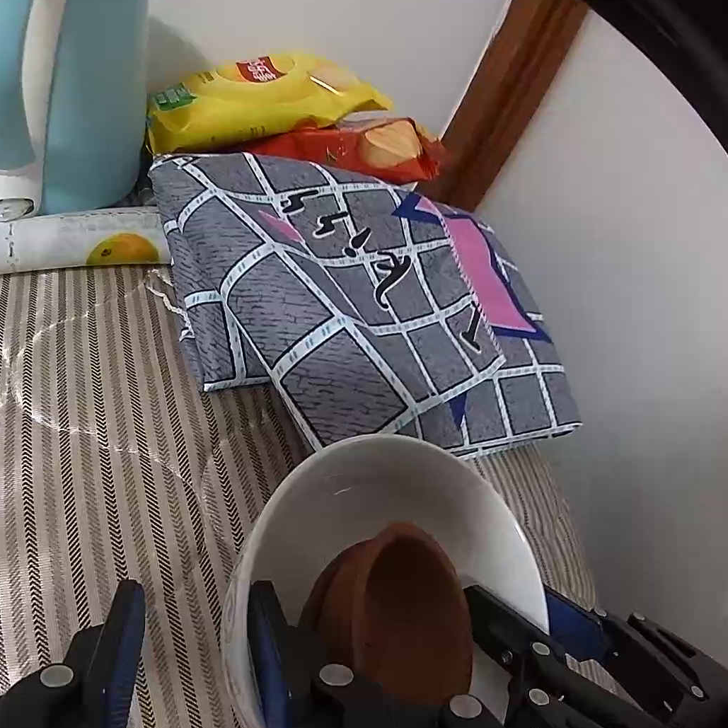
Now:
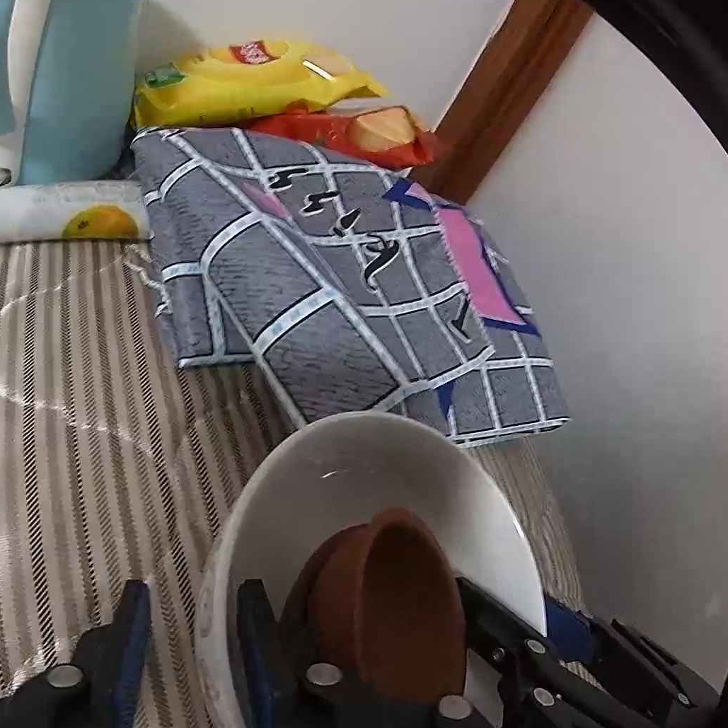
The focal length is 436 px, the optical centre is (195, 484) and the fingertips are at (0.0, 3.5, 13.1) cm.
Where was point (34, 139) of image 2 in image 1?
[53, 167]
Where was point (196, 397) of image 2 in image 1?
[219, 419]
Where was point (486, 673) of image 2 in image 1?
[496, 675]
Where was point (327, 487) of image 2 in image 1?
[340, 504]
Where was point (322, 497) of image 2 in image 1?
[335, 513]
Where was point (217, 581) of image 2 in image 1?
[239, 592]
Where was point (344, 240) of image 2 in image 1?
[356, 259]
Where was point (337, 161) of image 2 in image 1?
[347, 180]
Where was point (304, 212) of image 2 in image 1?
[317, 234]
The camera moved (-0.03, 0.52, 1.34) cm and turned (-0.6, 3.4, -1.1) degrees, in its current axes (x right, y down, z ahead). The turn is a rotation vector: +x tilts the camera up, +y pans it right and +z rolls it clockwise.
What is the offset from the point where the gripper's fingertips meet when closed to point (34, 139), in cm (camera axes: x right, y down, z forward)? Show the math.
In image 1: (53, 167)
Lens distortion: too large to triangulate
Estimated depth ≈ 16.5 cm
Right of the camera ≈ -8.6 cm
Down from the camera ≈ -18.4 cm
From the fingertips = (right, down, depth) − fingertips = (-8.6, -18.4, 16.5) − (0.0, 3.5, 13.1) = (-8.6, -21.9, 3.4) cm
Between the fingers? no
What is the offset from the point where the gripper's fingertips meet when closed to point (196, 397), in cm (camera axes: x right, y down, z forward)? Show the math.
In image 1: (219, 419)
Lens distortion: small
Without the rotation = (219, 419) rotated by (0.6, -3.4, 1.1) degrees = (194, 415)
Disparity in y = 415 − 397 = 18 px
Pixels from centre = 415 − 484 = -69 px
Depth = (focal length × move down − pixels from centre × move ahead) ÷ disparity = (436 × 0.52 − (-69) × 1.34) ÷ 18 = (226.72 − (-92.46)) ÷ 18 = 319.18 ÷ 18 = 17.7 cm
Right of the camera = (x − centre x) × depth ÷ focal length = (196 − 195) × 17.7 ÷ 436 = 0.0 cm
Down from the camera = (y − centre y) × depth ÷ focal length = (397 − 484) × 17.7 ÷ 436 = -3.5 cm
From the fingertips = (right, down, depth) − fingertips = (0.0, -3.5, 17.7) − (0.0, 3.5, 13.1) = (0.0, -7.0, 4.6) cm
Between the fingers? no
